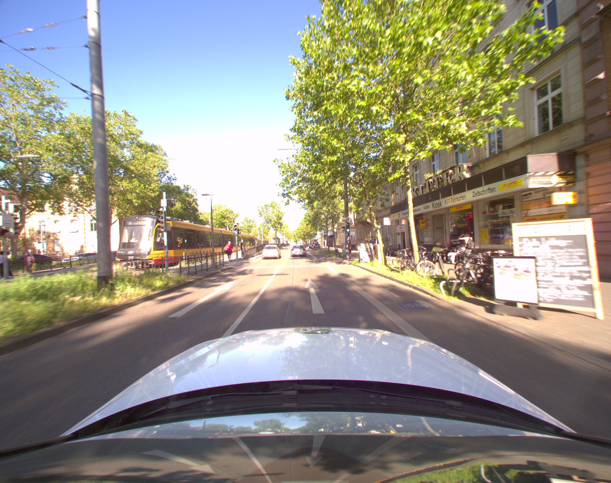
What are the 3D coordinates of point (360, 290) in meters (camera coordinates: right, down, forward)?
(1.56, 1.54, 7.02)

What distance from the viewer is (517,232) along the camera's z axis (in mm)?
5162

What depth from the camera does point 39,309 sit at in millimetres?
4482

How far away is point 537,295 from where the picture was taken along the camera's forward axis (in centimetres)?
474

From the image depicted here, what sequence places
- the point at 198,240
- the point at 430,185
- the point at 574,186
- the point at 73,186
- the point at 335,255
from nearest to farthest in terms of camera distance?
the point at 574,186
the point at 430,185
the point at 198,240
the point at 335,255
the point at 73,186

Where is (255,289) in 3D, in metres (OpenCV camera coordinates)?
(-1.79, 1.61, 7.59)

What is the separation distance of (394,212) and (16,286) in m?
19.9

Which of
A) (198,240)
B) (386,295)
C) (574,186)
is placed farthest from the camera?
(198,240)

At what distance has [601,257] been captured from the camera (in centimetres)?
748

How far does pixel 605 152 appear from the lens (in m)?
7.32

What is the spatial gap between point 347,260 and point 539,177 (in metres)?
12.9

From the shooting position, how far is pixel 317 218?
27480 millimetres

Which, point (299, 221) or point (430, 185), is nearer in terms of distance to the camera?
point (430, 185)

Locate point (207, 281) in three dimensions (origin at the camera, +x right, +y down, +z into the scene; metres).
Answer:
(-4.23, 1.70, 9.43)

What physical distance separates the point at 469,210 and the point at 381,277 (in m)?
10.2

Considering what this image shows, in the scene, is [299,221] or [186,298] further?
[299,221]

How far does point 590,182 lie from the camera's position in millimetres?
7686

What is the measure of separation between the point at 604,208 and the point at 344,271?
930 centimetres

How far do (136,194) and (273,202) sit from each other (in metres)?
24.0

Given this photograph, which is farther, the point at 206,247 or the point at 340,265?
the point at 206,247

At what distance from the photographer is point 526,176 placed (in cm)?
818

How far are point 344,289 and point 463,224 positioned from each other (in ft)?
40.5

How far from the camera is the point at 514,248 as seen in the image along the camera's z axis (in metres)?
5.01
